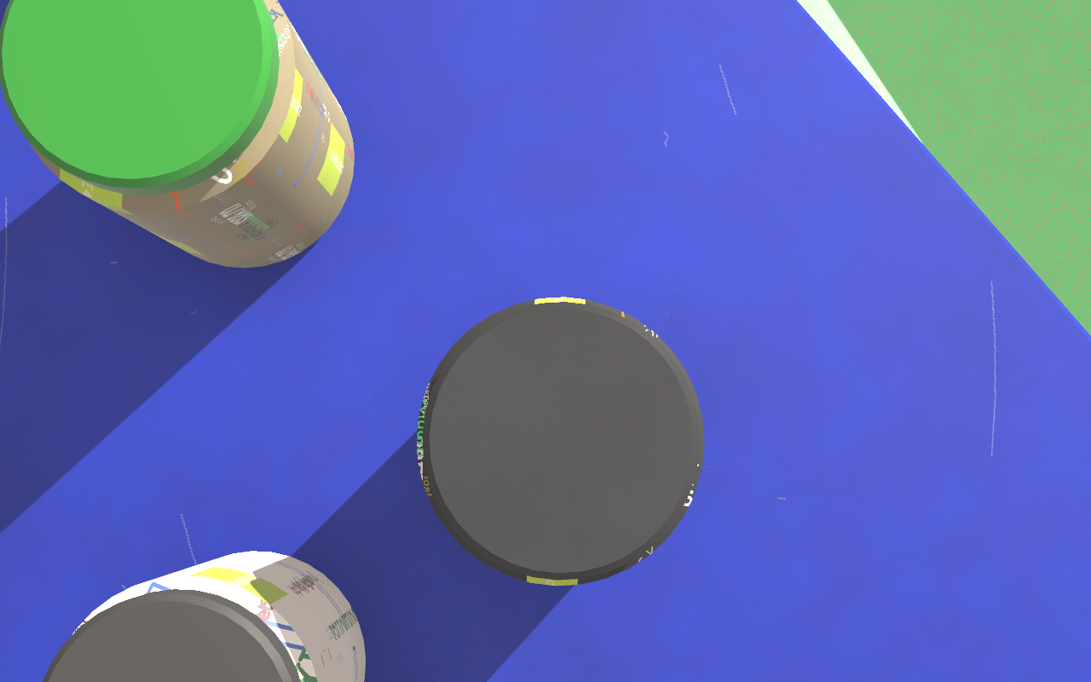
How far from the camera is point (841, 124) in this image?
530 mm

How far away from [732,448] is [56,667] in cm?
24.6

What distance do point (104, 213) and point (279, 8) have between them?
0.16 m

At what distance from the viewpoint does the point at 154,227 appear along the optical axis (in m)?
0.43

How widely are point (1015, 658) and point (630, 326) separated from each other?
0.775ft

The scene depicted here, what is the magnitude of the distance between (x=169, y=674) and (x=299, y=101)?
16.5cm

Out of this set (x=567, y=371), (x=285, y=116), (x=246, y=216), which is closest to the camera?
(x=567, y=371)

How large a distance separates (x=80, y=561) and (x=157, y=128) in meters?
0.21

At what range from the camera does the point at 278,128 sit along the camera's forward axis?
0.40 metres

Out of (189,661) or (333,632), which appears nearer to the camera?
(189,661)

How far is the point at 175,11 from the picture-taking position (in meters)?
0.38

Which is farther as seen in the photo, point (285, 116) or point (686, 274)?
point (686, 274)

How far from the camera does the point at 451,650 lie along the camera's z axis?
515 mm

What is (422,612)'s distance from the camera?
516 mm

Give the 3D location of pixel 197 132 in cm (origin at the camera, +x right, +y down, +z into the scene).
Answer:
(-9.2, -5.5, 37.8)

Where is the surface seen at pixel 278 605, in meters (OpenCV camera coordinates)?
(-0.078, 0.078, 0.418)

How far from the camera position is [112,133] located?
0.38m

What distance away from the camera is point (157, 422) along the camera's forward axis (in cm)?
52.1

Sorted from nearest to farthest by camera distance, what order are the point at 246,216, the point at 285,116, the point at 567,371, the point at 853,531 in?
the point at 567,371 → the point at 285,116 → the point at 246,216 → the point at 853,531

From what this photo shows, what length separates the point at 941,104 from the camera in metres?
1.45

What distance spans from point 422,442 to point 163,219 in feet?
0.33

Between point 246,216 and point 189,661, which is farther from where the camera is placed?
point 246,216

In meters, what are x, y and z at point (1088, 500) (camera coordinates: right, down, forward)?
(0.198, 0.058, 0.519)
